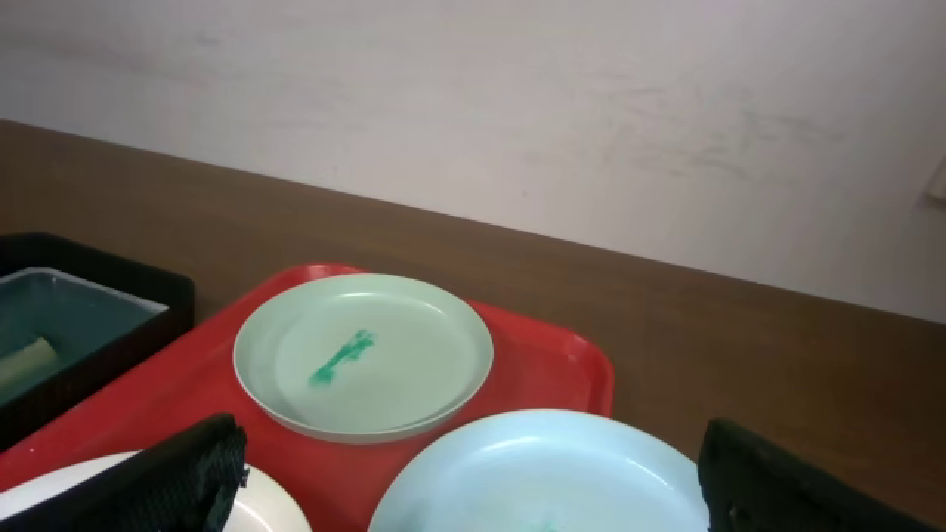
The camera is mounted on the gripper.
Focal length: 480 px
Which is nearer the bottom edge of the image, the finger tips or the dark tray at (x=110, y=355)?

the finger tips

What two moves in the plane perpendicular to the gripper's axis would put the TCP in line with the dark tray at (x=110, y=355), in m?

0.227 to the left; 0.106 down

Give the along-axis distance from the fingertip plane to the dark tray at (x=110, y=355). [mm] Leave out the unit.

175

